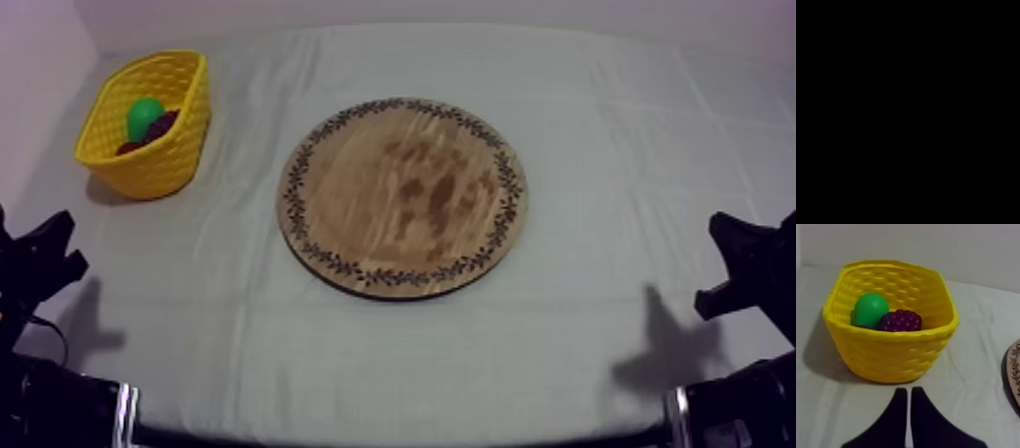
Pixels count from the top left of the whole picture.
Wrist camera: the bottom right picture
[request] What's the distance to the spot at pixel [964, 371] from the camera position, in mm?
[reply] Approx. 390 mm.
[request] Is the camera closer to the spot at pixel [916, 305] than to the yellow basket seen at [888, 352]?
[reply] No.
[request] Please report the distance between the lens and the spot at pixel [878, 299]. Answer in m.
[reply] Approx. 0.407 m.
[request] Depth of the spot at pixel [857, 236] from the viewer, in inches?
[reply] Approx. 24.1 in.
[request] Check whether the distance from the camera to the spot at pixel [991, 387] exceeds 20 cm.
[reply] Yes.
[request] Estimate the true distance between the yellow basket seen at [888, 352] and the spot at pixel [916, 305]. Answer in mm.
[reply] Approx. 208 mm.
